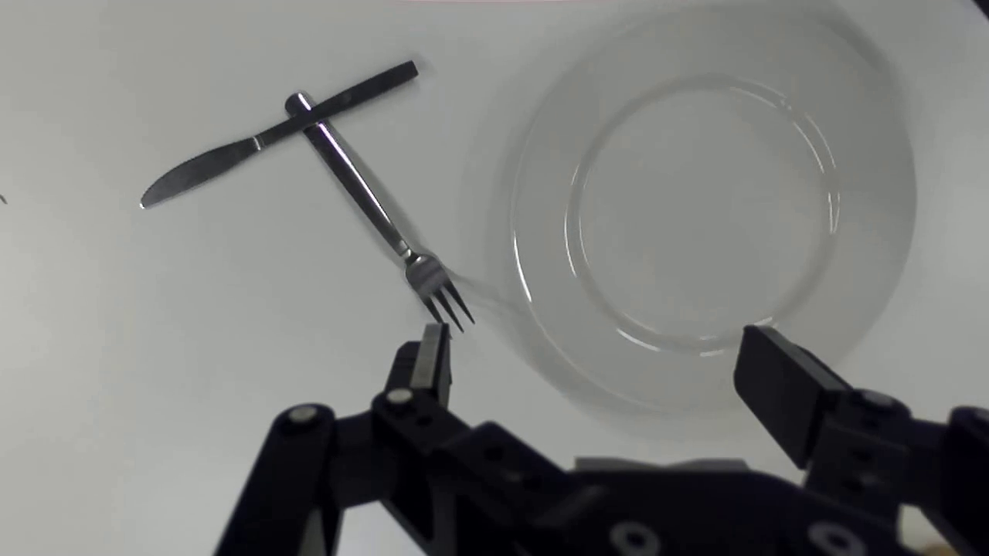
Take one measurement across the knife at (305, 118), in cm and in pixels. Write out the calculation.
Actual span ≈ 20.0 cm
Edge pixels: (142, 196), (415, 67)
Apparent span = √((415 - 142)² + (196 - 67)²) = 302 px
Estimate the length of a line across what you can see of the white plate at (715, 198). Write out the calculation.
Actual span ≈ 25.6 cm
Edge pixels: (513, 233), (915, 184)
Apparent span = √((915 - 513)² + (233 - 184)²) = 405 px
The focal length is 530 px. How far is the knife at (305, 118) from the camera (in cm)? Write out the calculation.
Depth = focal length · actual span / apparent span = 530 · 20.0 / 302 = 35.1 cm
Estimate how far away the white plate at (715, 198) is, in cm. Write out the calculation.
Depth = focal length · actual span / apparent span = 530 · 25.6 / 405 = 33.5 cm
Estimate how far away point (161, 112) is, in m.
0.344
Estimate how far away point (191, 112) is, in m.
0.344
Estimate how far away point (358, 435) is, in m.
0.112
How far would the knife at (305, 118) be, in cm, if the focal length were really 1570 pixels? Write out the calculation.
Depth = focal length · actual span / apparent span = 1570 · 20.0 / 302 = 104.0 cm
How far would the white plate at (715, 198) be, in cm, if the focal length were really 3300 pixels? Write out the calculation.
Depth = focal length · actual span / apparent span = 3300 · 25.6 / 405 = 208.6 cm
